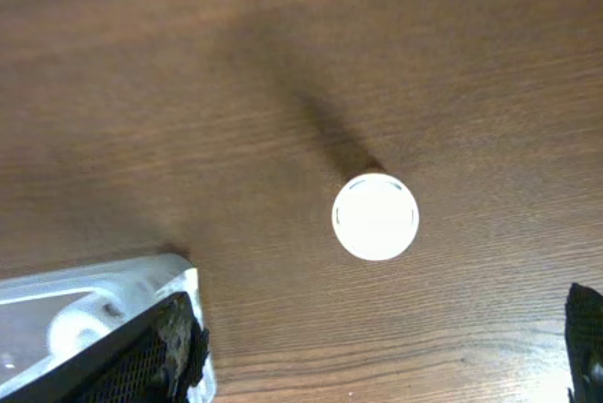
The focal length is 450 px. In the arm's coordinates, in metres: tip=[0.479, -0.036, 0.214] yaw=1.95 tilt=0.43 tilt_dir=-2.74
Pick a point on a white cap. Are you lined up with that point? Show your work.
White cap: pixel (374, 216)
Where the gripper would land: (365, 241)
Error right in the picture ≈ 0.003 m
Error up in the picture ≈ 0.011 m
Picture right, in the arm's axes = (cos(yaw), sin(yaw)) = (cos(1.95), sin(1.95)) = (-0.370, 0.929)
Picture up, in the arm's axes = (-sin(yaw), cos(yaw)) = (-0.929, -0.370)
Move = error right * picture right + error up * picture up = 0.003 * (-0.370, 0.929) + 0.011 * (-0.929, -0.370) = (-0.011, -0.001) m
Goal = tip + move = (0.479, -0.036) + (-0.011, -0.001) = (0.468, -0.037) m
Length of the move = sqrt((-0.011)^2 + (-0.001)^2) = 0.011 m
Lined up (within 0.02 m)? 0.011 < 0.02, so yes
